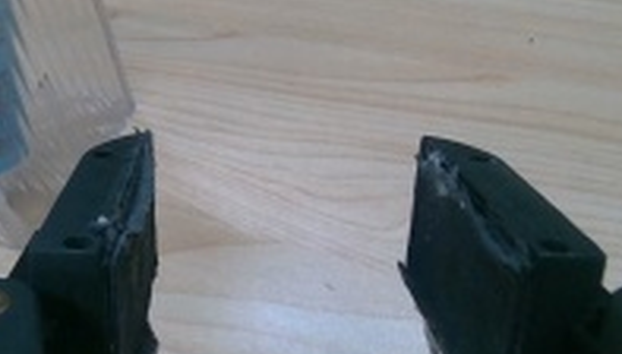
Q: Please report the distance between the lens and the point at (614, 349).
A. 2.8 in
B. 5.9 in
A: A.
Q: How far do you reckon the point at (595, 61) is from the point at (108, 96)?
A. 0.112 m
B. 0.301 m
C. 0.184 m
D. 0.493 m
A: C.
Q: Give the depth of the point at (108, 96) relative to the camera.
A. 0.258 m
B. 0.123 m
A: A.
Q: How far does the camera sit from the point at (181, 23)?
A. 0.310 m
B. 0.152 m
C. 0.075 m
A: A.
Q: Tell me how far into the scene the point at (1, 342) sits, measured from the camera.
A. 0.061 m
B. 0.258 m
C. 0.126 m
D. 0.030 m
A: A.
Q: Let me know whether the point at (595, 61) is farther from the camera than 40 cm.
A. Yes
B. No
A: B.
